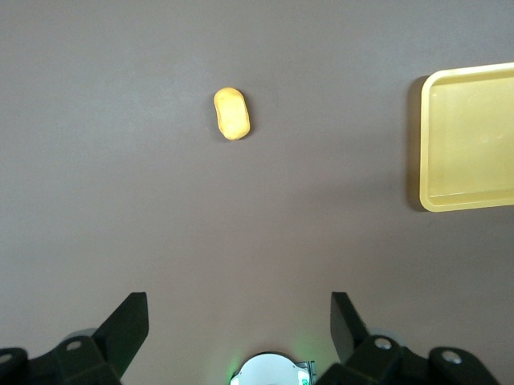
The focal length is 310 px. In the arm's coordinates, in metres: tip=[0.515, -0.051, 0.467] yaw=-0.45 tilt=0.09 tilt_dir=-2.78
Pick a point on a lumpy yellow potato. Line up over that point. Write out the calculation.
Lumpy yellow potato: pixel (229, 100)
Going straight down, the gripper lands at: (268, 191)
Gap right in the picture ≈ -0.060 m
Gap up in the picture ≈ 0.165 m
Picture right, in the arm's axes = (cos(yaw), sin(yaw)) = (cos(-0.45), sin(-0.45)) = (0.900, -0.435)
Picture up, in the arm's axes = (-sin(yaw), cos(yaw)) = (0.435, 0.900)
Move = gap right × picture right + gap up × picture up = -0.060 × (0.900, -0.435) + 0.165 × (0.435, 0.900) = (0.018, 0.175) m
Goal = tip + move = (0.515, -0.051) + (0.018, 0.175) = (0.533, 0.124) m
Length of the move = √(0.018² + 0.175²) = 0.176 m
Lined up before the move (within 0.02 m)? 0.176 ≥ 0.02, so no
